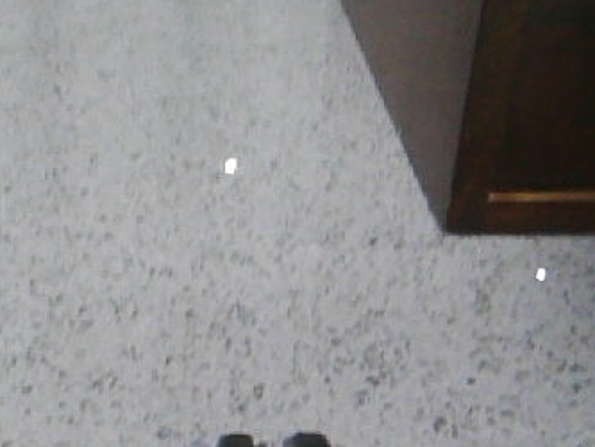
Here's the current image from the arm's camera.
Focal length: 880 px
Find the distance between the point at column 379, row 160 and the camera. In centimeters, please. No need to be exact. 30 cm.
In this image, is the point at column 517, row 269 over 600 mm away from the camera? Nope.
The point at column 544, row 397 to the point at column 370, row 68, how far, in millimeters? 194 mm.
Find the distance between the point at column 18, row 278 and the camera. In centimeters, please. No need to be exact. 23 cm.
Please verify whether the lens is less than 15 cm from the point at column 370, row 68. Nope.
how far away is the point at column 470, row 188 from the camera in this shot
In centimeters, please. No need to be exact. 26 cm.
